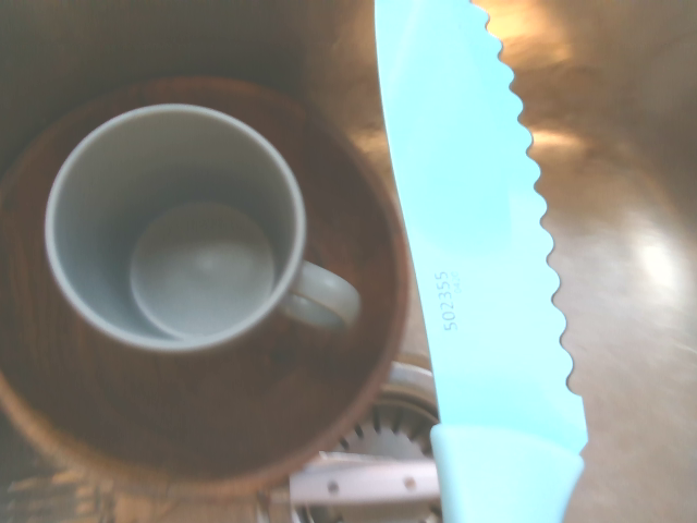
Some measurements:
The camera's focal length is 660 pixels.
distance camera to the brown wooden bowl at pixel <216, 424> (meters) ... 0.29
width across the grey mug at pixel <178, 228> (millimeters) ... 91
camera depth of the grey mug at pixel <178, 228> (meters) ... 0.31
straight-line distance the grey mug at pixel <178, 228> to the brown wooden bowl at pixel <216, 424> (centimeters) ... 9
